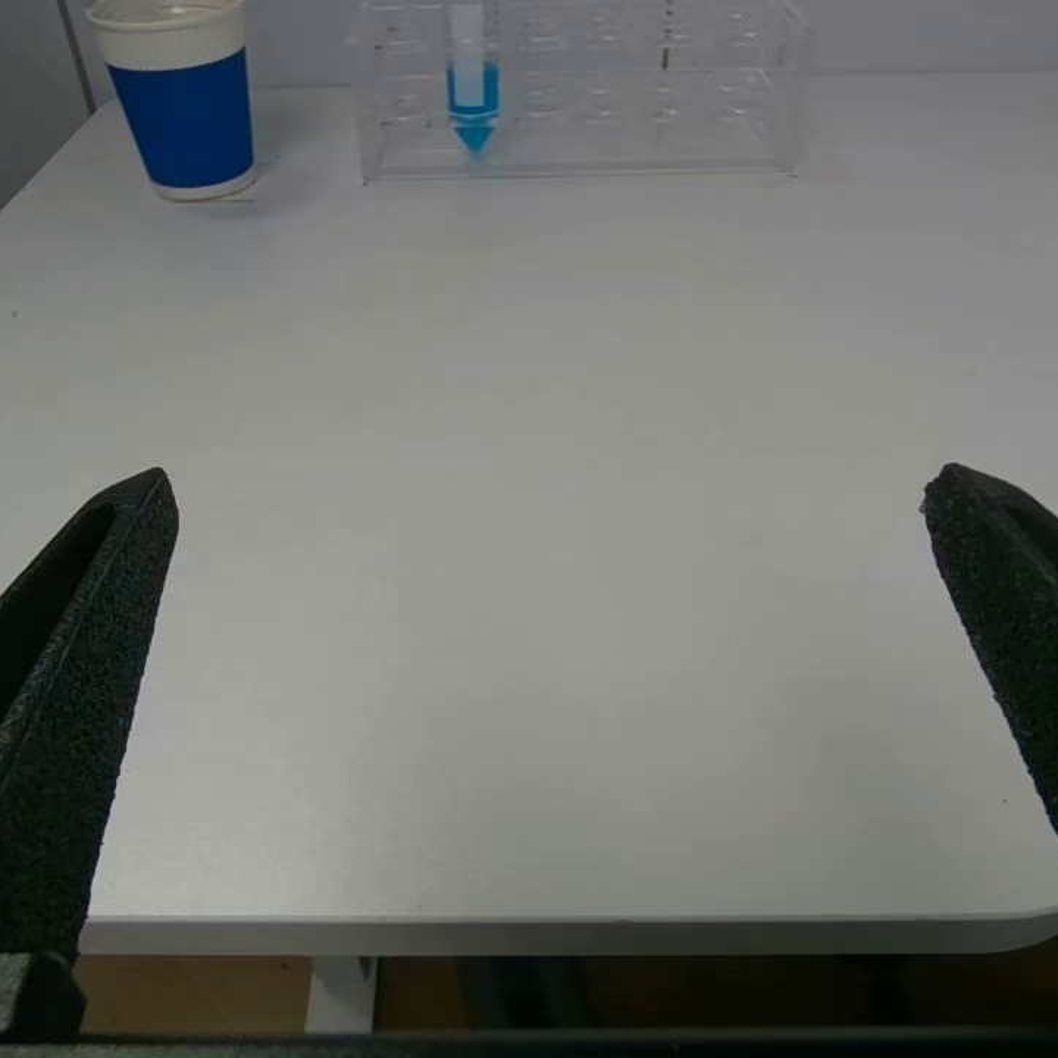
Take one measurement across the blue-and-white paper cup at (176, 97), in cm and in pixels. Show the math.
Real size ≈ 6.7 cm
Opposite edges: (121, 102), (249, 92)
Size in pixels = √((249 − 121)² + (102 − 92)²) = 128 px
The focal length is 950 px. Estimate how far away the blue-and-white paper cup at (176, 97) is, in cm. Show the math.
Distance = focal length × real size / size in pixels = 950 × 6.7 / 128 = 49.7 cm
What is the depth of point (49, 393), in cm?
39.1
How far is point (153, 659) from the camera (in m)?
0.280
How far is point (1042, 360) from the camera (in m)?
0.383
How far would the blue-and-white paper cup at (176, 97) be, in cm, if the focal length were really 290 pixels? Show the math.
Distance = focal length × real size / size in pixels = 290 × 6.7 / 128 = 15.2 cm
